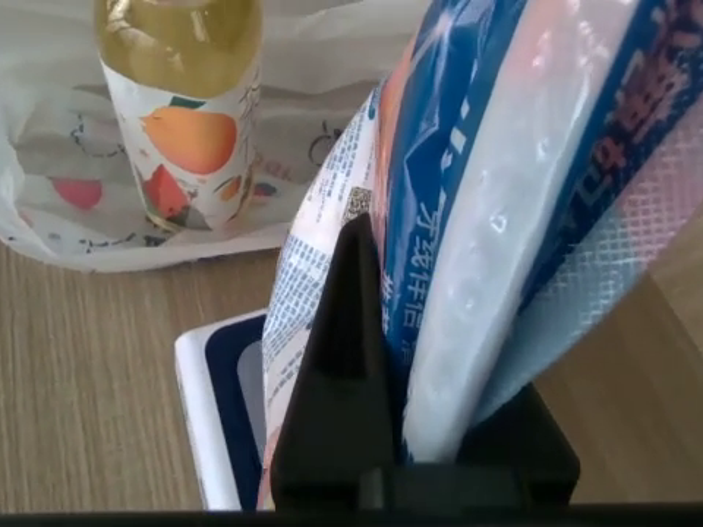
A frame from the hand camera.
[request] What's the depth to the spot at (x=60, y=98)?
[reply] roughly 0.305 metres
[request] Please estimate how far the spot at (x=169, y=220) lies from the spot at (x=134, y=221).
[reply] roughly 0.030 metres
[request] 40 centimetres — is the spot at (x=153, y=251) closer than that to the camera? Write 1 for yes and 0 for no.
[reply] 1
